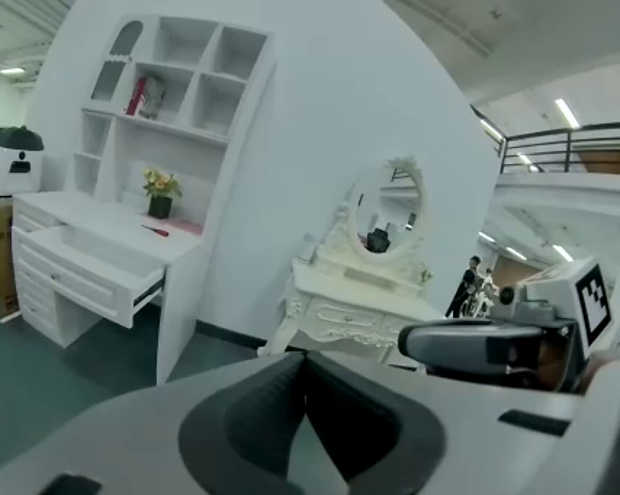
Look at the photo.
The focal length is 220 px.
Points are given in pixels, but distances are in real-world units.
Query: Judging from the image, how far is point 174,111 from point 481,250?
Result: about 5.95 m
Query: How far away from the viewer does point 273,116 sit?
Result: about 1.21 m
Query: Camera-to-point 481,250 range?
Result: about 4.42 m
Query: In this image, is point 365,176 over 0.7 m away from the camera? Write 1 for yes and 0 for no.
Result: 1
Query: Point 385,253 and point 221,90: which one is nearer to the camera?
Result: point 221,90
Query: Depth of point 174,111 from the viewer?
Result: about 1.11 m
